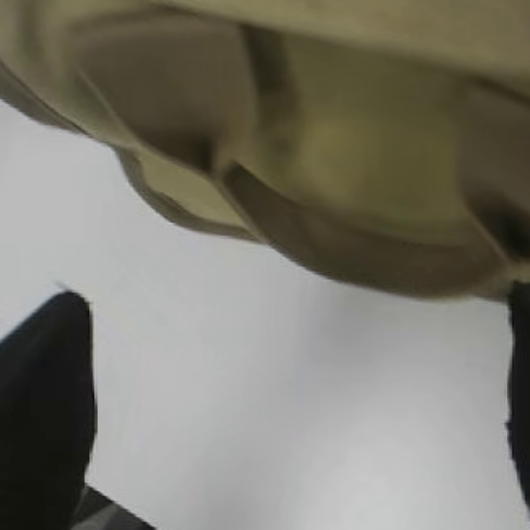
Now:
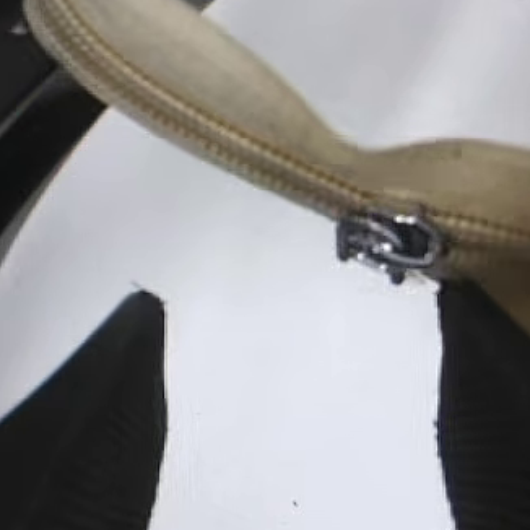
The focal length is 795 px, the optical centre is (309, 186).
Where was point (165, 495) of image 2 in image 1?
out of view
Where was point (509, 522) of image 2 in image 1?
on the gripper
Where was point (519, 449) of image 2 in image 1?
on the gripper
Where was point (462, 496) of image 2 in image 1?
on the gripper
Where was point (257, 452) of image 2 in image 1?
out of view
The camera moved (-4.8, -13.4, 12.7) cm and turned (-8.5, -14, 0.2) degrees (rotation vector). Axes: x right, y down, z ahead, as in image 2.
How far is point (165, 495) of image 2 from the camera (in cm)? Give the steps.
In image 1: out of view, so can't triangulate
Depth ≈ 37.4 cm
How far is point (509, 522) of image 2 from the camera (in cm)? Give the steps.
In image 1: it moves with the camera, so can't triangulate
Depth ≈ 8.5 cm
